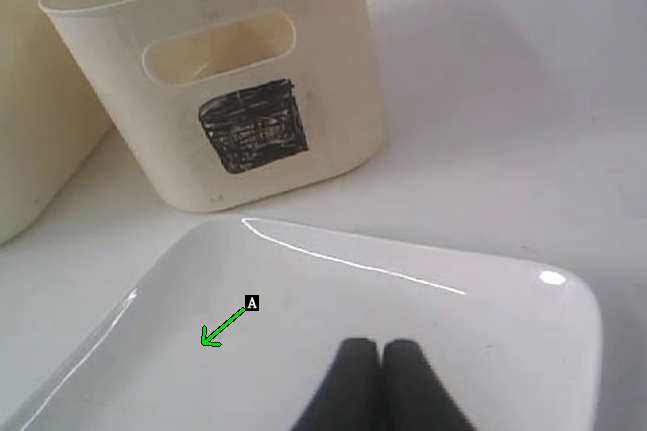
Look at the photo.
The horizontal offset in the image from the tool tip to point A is 8 centimeters to the left.
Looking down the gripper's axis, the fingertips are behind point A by 22 centimeters.
